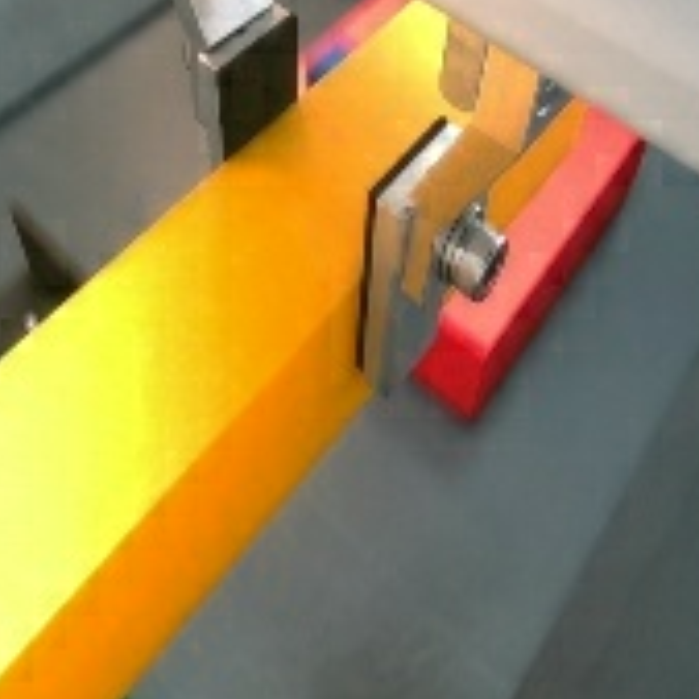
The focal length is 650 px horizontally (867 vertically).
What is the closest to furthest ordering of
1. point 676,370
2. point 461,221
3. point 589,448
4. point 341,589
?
point 461,221, point 341,589, point 589,448, point 676,370

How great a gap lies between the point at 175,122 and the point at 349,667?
0.390 metres

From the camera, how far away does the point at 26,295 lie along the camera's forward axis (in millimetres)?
451

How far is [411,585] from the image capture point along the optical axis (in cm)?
35.9

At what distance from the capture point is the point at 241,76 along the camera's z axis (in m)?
0.149

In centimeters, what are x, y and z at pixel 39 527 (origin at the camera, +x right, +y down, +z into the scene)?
(-5.2, 2.2, 10.1)

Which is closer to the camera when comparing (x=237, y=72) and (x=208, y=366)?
(x=208, y=366)

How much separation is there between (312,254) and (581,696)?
9.35 inches

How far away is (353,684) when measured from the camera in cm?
32.9

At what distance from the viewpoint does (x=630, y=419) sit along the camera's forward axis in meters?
0.422

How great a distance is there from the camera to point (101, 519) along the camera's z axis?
0.340ft

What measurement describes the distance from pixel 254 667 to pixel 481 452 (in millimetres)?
170

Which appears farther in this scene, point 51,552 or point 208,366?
point 208,366

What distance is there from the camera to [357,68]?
0.562 ft

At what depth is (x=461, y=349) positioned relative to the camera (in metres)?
0.384

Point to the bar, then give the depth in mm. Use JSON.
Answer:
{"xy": [535, 262], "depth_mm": 407}

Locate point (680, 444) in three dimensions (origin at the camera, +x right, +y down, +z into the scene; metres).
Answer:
(0.190, 0.042, 0.388)

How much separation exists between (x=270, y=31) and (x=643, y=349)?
373 millimetres
